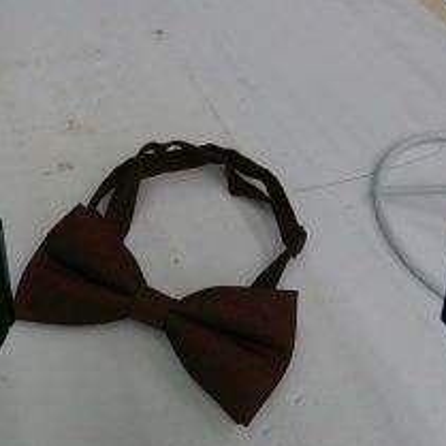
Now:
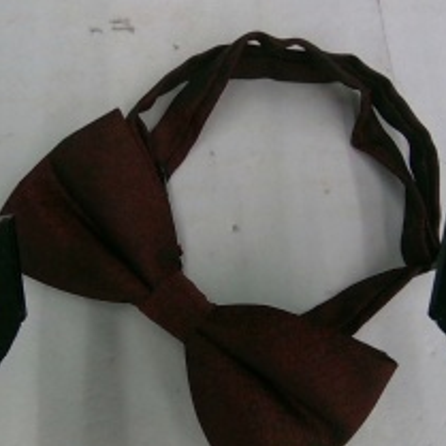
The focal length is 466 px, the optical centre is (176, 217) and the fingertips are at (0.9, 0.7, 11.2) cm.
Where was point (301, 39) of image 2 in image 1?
[177, 140]
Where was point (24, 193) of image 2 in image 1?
[31, 271]
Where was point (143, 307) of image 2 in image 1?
[131, 314]
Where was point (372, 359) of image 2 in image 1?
[282, 294]
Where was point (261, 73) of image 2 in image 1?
[160, 170]
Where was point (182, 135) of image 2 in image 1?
[123, 215]
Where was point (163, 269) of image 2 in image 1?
[136, 282]
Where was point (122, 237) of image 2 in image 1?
[106, 275]
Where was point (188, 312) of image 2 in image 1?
[161, 305]
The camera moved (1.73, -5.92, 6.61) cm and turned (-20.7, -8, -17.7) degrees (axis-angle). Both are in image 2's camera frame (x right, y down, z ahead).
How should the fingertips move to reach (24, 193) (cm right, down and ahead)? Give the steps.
Same point in image 1: (31, 271)
Lens distortion: small
With the camera's turn undone = (31, 271) rotated by (20.7, 8, 17.7) degrees = (112, 66)
Shift in y = 66 - 193 = -127 px
Pixels from centre = 66 - 217 = -151 px
Depth = (focal length * move down - pixels from centre * move ahead) / shift = (466 * (-5.92) - (-151) * 6.61) / (-127) = (-2758.72 - (-998.11)) / (-127) = -1760.61 / (-127) = 13.9 cm
Right of the camera = (x - centre x) * depth / focal length = (24 - 176) * 13.9 / 466 = -4.5 cm
Down from the camera = (y - centre y) * depth / focal length = (193 - 217) * 13.9 / 466 = -0.7 cm
Offset = (right, down, depth) - fingertips = (-4.5, -0.7, 13.9) - (0.9, 0.7, 11.2) = (-5.4, -1.4, 2.7) cm
Between the fingers? no
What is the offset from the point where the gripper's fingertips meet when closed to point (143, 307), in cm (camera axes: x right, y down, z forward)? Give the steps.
Same point in image 1: (131, 314)
Lens distortion: small
With the camera's turn undone = (131, 314) rotated by (20.7, 8, 17.7) degrees = (195, 138)
Shift in y = 138 - 307 = -169 px
Pixels from centre = 138 - 217 = -79 px
Depth = (focal length * move down - pixels from centre * move ahead) / shift = (466 * (-5.92) - (-79) * 6.61) / (-169) = (-2758.72 - (-522.19)) / (-169) = -2236.53 / (-169) = 13.2 cm
Right of the camera = (x - centre x) * depth / focal length = (143 - 176) * 13.2 / 466 = -0.9 cm
Down from the camera = (y - centre y) * depth / focal length = (307 - 217) * 13.2 / 466 = 2.5 cm
Offset = (right, down, depth) - fingertips = (-0.9, 2.5, 13.2) - (0.9, 0.7, 11.2) = (-1.8, 1.8, 2.0) cm
Between the fingers? no
